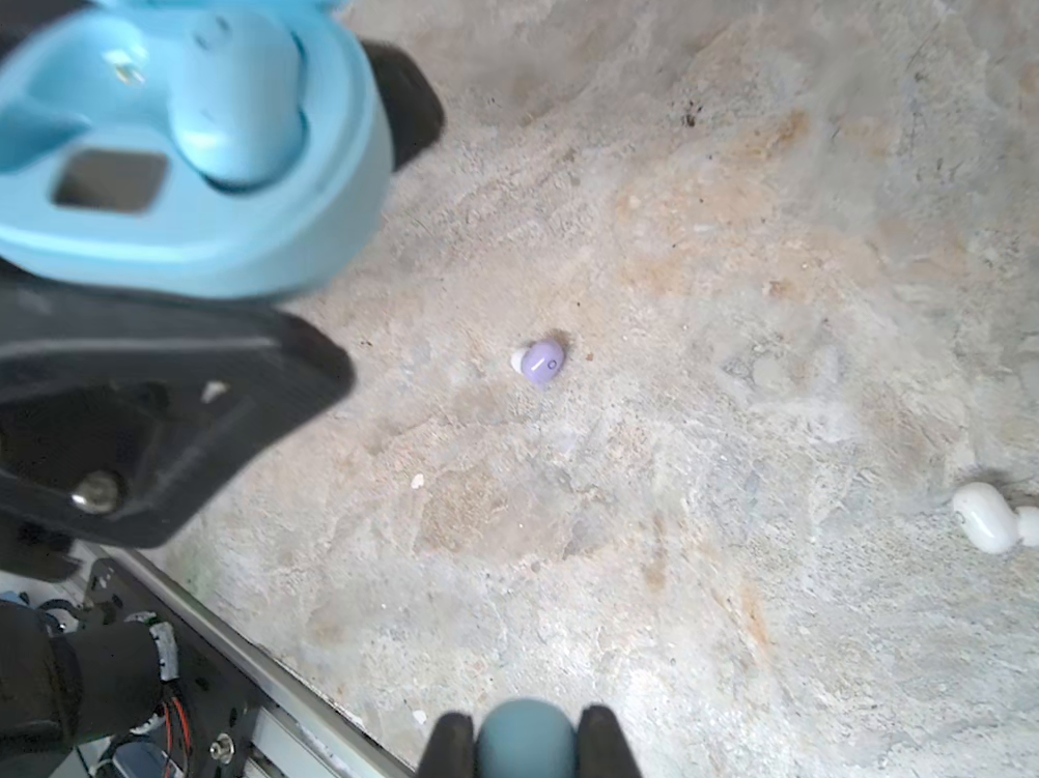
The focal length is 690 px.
Input: Based on the photo, is the light blue earbud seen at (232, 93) narrow enough to grip with fingers that open to 1.4 inches? Return a boolean.
Output: true
Input: Would the light blue earbud have to shift to the right or to the left to be centred horizontally in the shot?
Output: right
